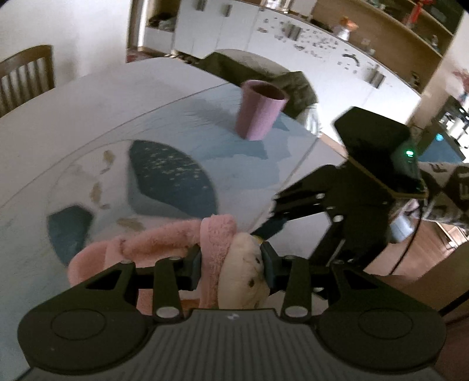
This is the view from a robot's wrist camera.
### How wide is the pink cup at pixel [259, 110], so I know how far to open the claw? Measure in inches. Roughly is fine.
Approximately 3 inches.

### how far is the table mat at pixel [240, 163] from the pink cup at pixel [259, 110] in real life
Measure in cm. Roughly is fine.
Approximately 10 centimetres.

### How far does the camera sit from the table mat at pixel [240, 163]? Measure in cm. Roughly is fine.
Approximately 37 centimetres.

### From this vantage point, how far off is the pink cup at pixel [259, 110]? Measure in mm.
Approximately 358 millimetres.

